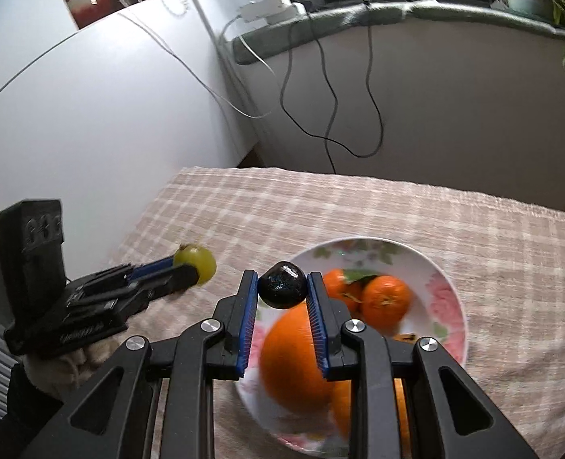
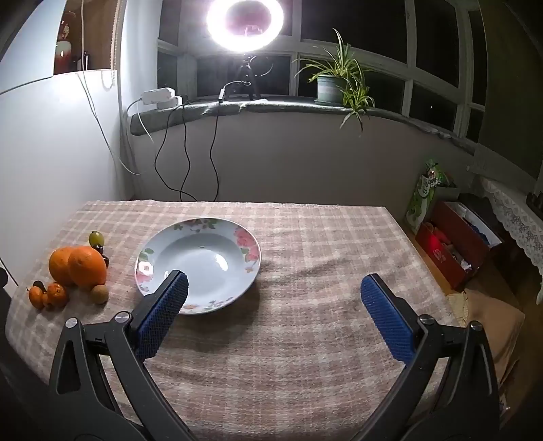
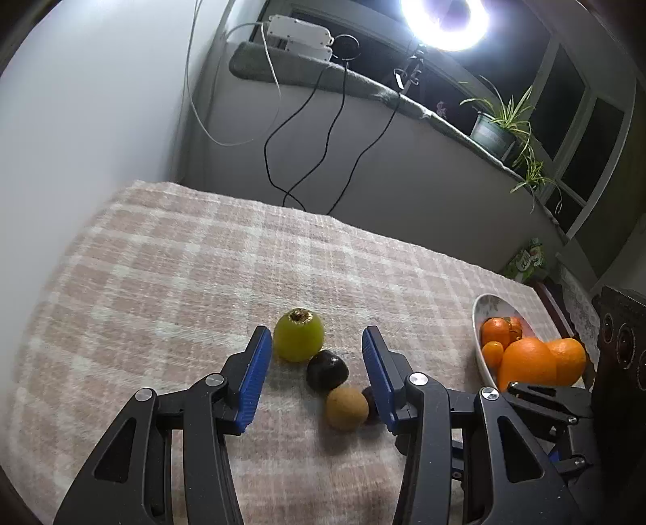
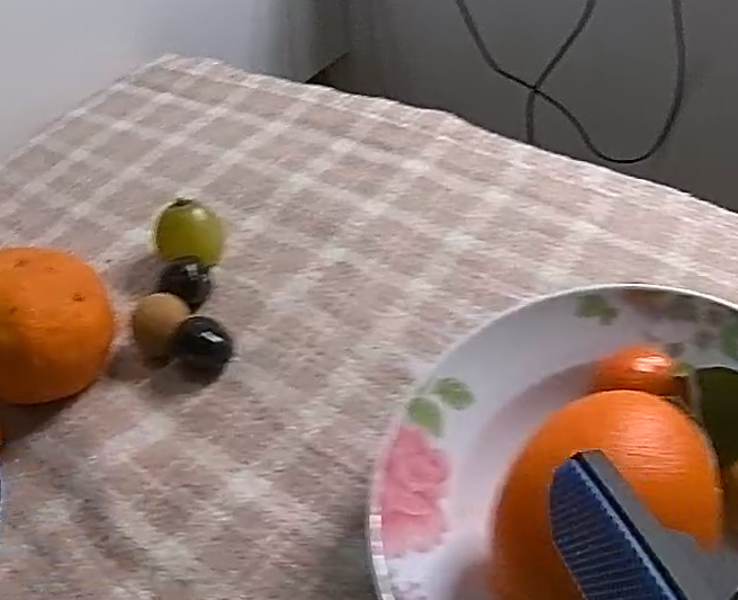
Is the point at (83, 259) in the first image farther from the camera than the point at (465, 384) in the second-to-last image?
Yes

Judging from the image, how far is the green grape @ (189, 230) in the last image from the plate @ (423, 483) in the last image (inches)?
6.7

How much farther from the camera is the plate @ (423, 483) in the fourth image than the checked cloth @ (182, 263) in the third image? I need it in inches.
1.5

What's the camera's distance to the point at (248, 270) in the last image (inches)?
12.8

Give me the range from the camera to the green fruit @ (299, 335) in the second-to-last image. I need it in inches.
5.5

